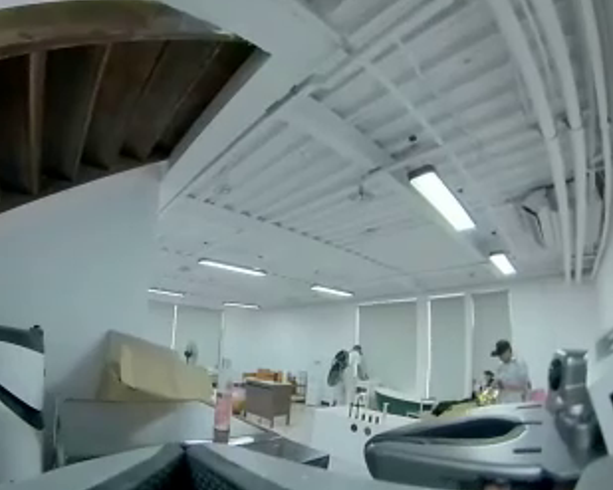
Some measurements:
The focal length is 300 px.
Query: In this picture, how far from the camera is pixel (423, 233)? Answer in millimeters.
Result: Pixel (423, 233) sits about 3999mm away.
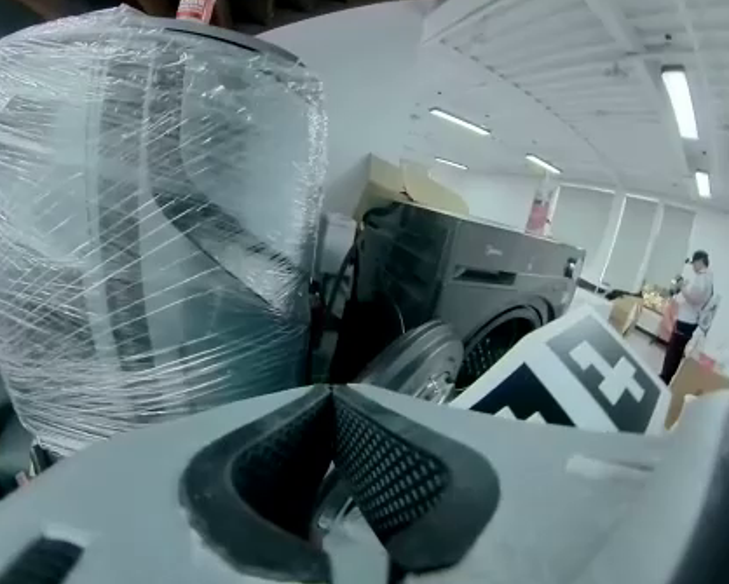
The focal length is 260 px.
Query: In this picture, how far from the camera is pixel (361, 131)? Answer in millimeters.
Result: Pixel (361, 131) sits about 1639mm away.
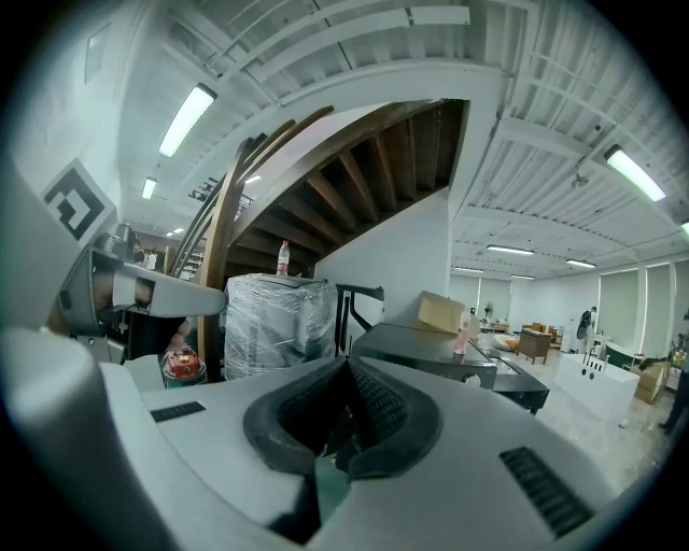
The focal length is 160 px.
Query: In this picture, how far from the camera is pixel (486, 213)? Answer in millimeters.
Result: Pixel (486, 213) sits about 2105mm away.
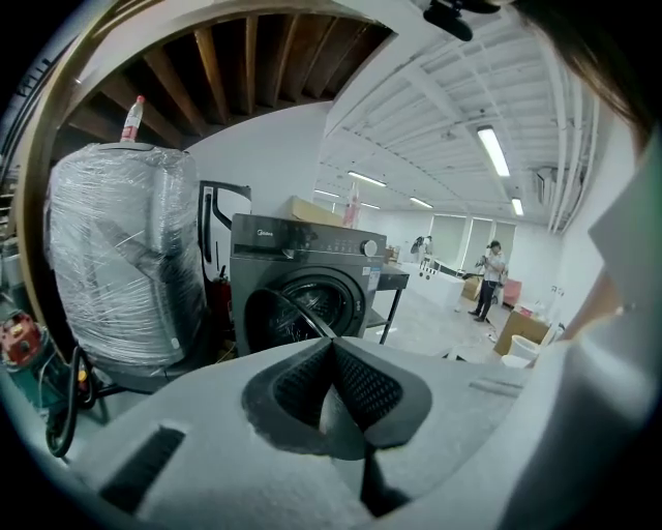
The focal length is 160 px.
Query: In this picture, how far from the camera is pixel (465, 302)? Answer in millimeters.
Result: Pixel (465, 302) sits about 3145mm away.
